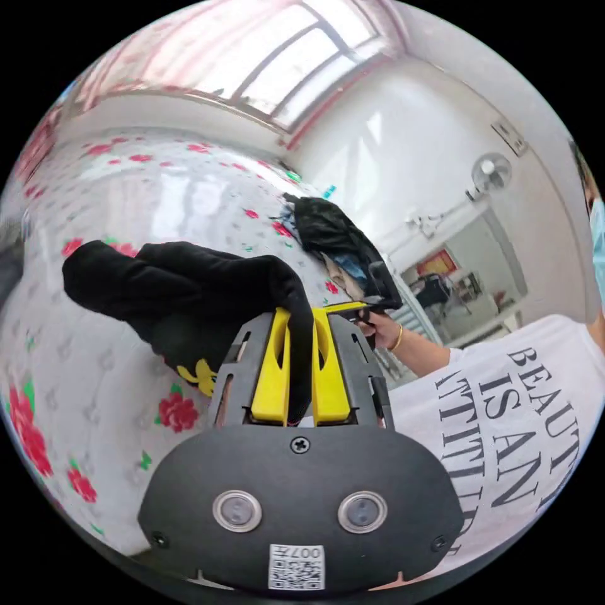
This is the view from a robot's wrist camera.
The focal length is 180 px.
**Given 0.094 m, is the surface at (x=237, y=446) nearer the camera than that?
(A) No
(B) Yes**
B

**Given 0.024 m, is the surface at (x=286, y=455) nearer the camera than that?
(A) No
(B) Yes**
A

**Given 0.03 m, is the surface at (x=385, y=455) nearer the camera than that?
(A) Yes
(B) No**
B

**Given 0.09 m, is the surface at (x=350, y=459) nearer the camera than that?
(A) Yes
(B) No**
A

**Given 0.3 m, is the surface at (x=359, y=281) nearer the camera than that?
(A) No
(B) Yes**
A

